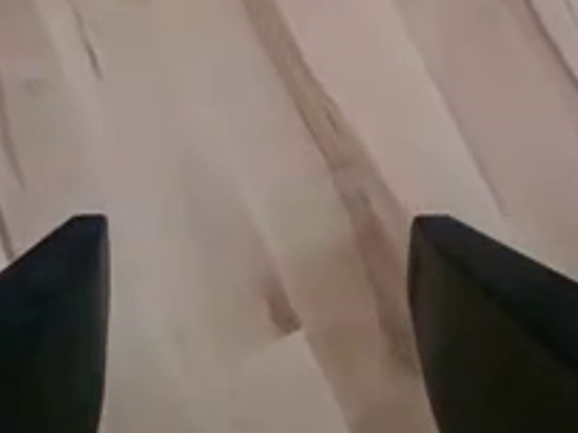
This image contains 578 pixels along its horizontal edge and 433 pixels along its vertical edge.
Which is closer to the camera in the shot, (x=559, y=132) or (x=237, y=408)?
(x=237, y=408)

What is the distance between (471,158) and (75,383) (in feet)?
0.967

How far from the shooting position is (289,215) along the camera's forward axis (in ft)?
1.137

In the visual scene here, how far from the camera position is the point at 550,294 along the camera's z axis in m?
0.087

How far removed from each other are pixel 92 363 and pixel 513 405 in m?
0.040

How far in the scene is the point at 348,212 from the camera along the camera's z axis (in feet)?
1.151

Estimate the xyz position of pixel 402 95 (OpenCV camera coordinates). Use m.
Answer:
(0.043, -0.048, 0.364)

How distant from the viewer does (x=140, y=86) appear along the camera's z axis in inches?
13.63

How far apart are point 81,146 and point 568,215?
185 mm

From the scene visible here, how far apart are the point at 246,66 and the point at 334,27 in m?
0.040

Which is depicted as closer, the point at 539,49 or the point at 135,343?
the point at 135,343

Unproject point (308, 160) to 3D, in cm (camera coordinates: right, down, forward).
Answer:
(0.7, -2.1, 35.2)

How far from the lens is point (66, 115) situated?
339 mm

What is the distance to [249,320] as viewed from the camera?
33.7 cm

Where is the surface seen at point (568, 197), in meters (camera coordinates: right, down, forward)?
(0.105, -0.008, 0.367)

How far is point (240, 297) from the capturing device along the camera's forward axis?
0.338m

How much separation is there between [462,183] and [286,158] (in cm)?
6.8

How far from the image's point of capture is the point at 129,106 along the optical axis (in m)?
0.344

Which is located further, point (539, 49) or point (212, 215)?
point (539, 49)

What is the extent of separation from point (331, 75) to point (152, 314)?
0.375 feet

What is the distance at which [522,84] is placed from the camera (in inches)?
14.73
